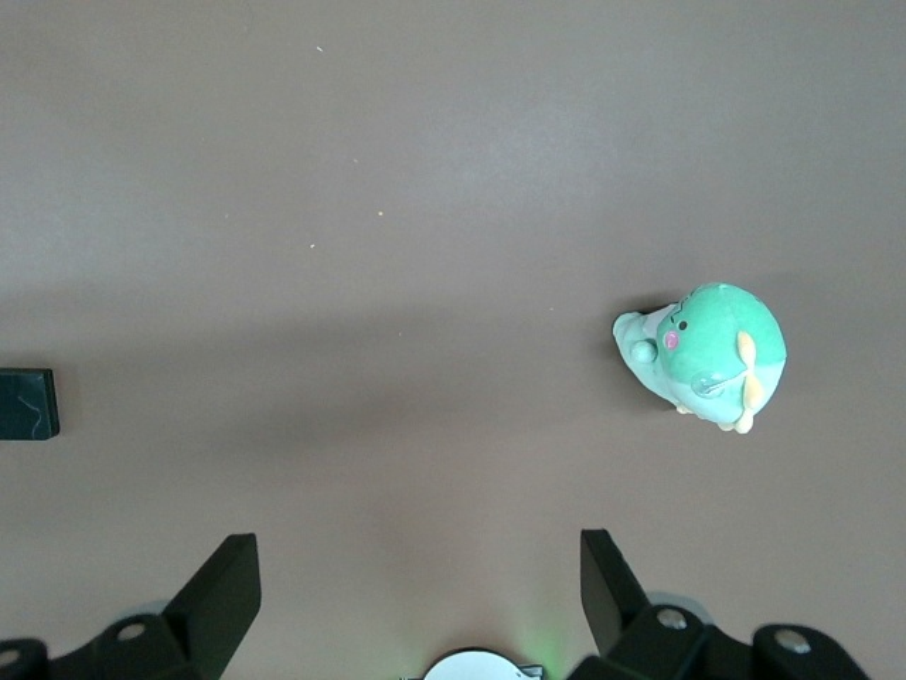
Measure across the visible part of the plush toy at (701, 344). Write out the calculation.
True size ≈ 13.2 cm
Endpoints: (653, 313), (773, 390)
Apparent size = √((773 − 653)² + (390 − 313)²) = 143 px
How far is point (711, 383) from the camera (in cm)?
46.1
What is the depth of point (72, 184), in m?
0.59
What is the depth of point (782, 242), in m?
0.60
